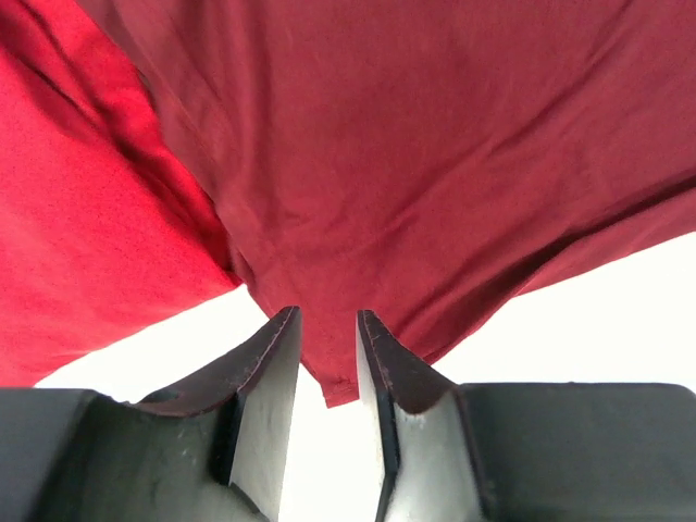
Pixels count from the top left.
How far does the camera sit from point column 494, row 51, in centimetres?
It's roughly 19.1 centimetres from the lens.
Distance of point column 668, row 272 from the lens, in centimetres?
23.8 centimetres, roughly.
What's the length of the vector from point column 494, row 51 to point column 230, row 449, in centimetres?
Approximately 19.9 centimetres.
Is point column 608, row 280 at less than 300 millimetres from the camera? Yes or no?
Yes.
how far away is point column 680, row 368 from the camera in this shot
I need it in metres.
Maybe 0.271 metres.
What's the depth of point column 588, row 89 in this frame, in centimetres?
19.7 centimetres.
